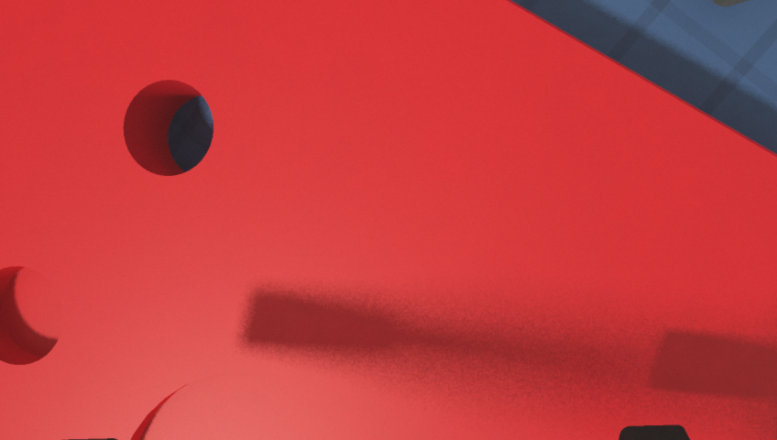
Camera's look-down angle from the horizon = 81°
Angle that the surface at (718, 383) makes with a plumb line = 90°
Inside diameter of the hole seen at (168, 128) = 1.7 centimeters
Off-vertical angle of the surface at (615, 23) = 90°
